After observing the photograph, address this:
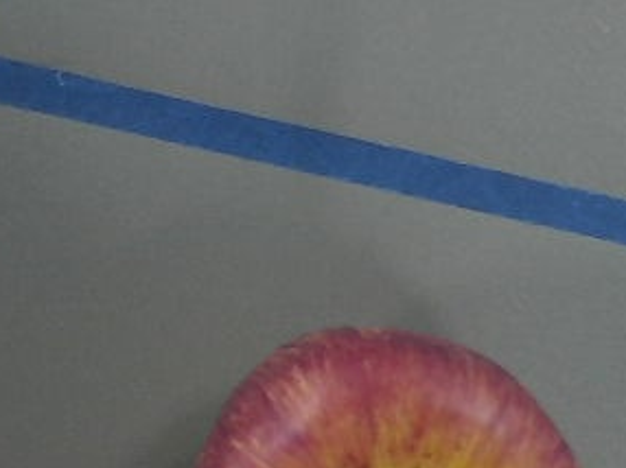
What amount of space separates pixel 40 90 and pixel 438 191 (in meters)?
0.090

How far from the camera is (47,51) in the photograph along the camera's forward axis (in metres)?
0.227

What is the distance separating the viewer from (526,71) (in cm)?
22.9

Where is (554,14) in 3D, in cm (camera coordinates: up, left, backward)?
(4.9, -5.4, -23.1)

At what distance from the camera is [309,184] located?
0.224 m

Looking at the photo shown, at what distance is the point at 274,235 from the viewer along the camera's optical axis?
223 millimetres

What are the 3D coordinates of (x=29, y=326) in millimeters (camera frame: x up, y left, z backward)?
(-20, 61, -219)

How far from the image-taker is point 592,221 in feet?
0.738

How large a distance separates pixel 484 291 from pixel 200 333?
0.063 m

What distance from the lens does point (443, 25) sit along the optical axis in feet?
0.754

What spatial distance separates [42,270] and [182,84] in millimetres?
51

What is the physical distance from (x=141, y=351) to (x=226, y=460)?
2.52 inches

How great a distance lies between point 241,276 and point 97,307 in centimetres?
3.2

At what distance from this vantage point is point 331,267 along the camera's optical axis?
22.2 centimetres

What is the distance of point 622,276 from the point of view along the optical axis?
0.224 m

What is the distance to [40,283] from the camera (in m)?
0.220

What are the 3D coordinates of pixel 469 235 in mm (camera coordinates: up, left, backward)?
(0, -34, -224)

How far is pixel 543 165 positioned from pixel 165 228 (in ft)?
0.277
